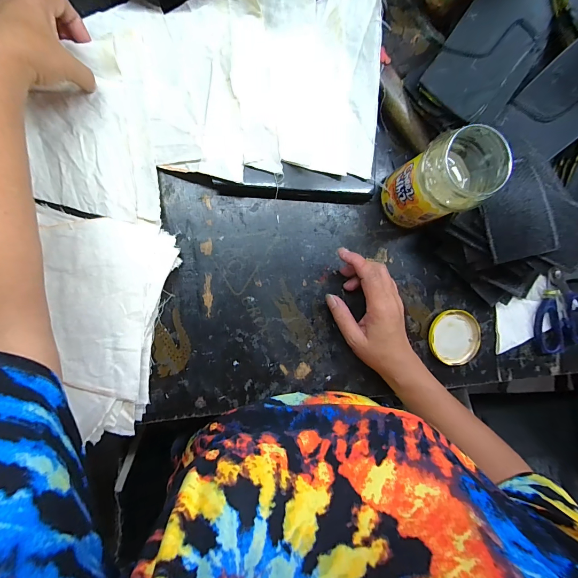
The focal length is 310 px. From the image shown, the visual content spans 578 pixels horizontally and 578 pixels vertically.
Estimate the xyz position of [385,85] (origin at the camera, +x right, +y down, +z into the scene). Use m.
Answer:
(0.118, -0.248, 0.374)

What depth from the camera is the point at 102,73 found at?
0.343m

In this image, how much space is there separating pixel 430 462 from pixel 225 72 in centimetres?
43.5

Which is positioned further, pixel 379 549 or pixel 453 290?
pixel 453 290

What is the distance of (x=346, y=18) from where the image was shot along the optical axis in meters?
0.354

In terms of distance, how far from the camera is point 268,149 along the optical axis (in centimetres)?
34.9

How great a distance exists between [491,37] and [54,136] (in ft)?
1.653

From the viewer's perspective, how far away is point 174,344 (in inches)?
14.30

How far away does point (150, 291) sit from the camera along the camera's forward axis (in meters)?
0.341

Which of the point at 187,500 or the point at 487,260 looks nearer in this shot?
the point at 187,500

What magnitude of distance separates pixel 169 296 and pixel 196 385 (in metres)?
0.111

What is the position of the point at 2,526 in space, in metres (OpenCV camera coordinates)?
(-0.124, 0.103, 0.132)

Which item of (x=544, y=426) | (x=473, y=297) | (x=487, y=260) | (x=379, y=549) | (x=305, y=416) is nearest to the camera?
(x=379, y=549)

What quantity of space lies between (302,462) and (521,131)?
0.436m

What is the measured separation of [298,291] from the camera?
384mm

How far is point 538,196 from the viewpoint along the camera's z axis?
13.01 inches

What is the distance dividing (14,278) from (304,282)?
0.895 feet

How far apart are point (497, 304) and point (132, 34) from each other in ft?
1.843

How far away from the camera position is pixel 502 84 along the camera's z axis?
342 millimetres

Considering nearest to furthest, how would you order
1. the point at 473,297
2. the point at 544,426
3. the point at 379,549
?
the point at 379,549 < the point at 473,297 < the point at 544,426

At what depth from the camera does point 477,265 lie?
0.367 metres

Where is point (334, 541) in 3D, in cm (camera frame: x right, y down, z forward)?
(2.9, 16.3, 19.7)
